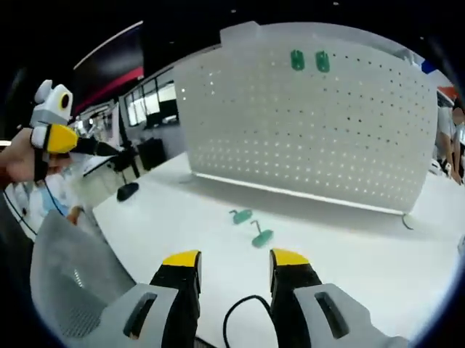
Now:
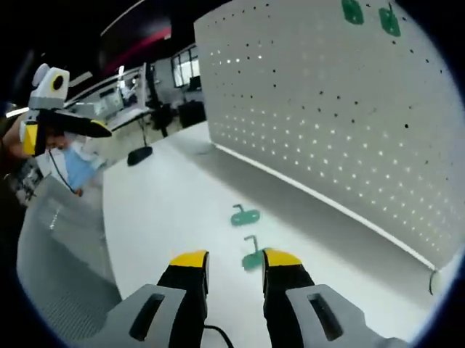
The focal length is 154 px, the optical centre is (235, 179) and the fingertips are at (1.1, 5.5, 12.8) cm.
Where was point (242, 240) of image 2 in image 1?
[246, 228]
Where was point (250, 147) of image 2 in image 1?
[228, 169]
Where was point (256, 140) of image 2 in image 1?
[233, 163]
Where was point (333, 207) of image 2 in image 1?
[318, 200]
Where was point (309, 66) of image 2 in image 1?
[269, 105]
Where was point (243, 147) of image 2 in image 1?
[223, 171]
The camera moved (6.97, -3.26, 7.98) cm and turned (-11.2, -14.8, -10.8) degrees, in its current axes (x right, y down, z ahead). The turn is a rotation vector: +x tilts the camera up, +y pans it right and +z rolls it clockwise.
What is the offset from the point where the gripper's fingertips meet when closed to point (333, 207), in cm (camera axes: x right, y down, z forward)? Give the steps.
In image 1: (318, 200)
Lens distortion: too large to triangulate
Estimated depth ~ 23.0 cm
Right of the camera ~ 17.5 cm
Down from the camera ~ 5.0 cm
From the fingertips = (right, down, depth) - fingertips = (17.5, 5.0, 23.0) - (1.1, 5.5, 12.8) = (16.4, -0.5, 10.2) cm
Between the fingers? no
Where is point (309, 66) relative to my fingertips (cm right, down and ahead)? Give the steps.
In image 1: (269, 105)
Lens distortion: too large to triangulate
Estimated depth ~ 14.8 cm
Right of the camera ~ 10.0 cm
Down from the camera ~ -15.3 cm
From the fingertips = (right, down, depth) - fingertips = (10.0, -15.3, 14.8) - (1.1, 5.5, 12.8) = (8.9, -20.8, 2.0) cm
Between the fingers? no
